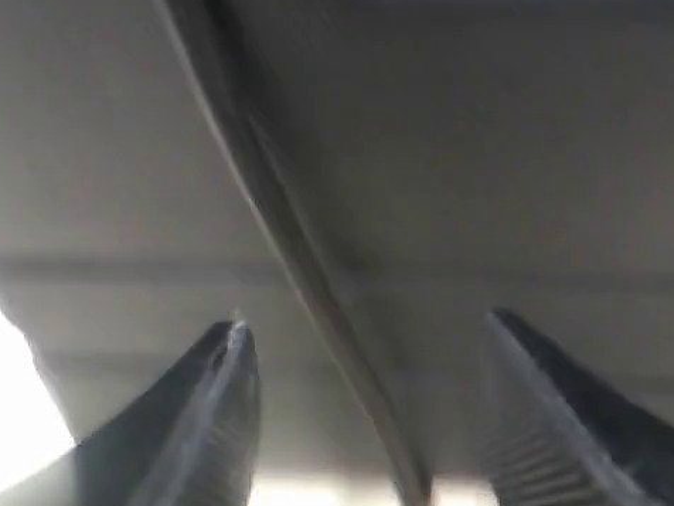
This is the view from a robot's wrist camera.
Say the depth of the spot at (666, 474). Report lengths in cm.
6.8 centimeters from the camera.
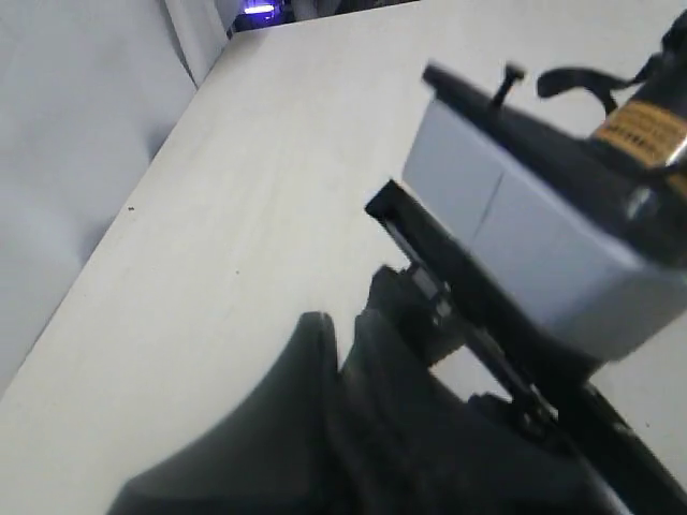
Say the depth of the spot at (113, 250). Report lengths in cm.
53.6 centimeters from the camera.
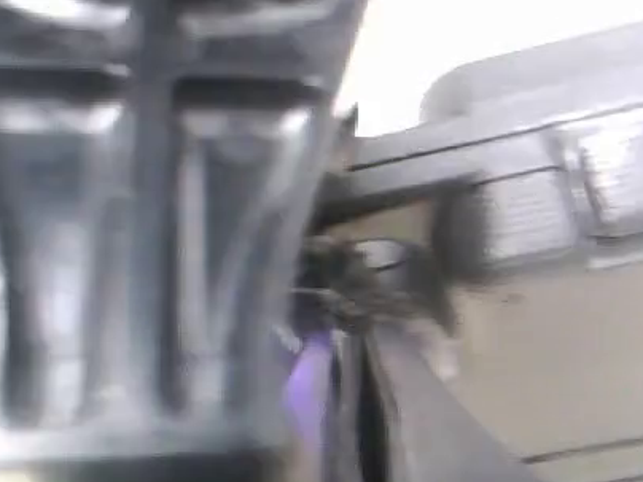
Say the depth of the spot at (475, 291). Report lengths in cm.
14.2 centimeters from the camera.
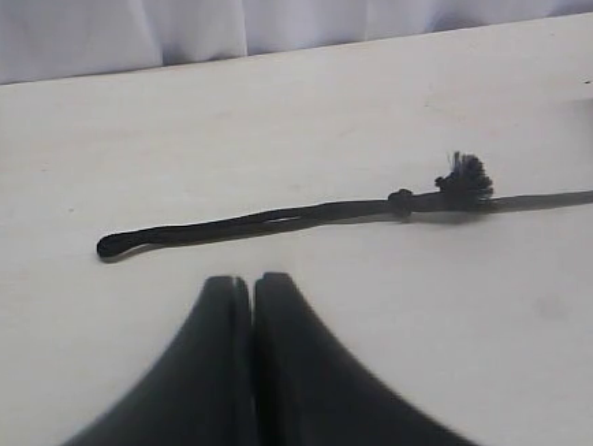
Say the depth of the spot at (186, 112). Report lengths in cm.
58.5 centimeters from the camera.
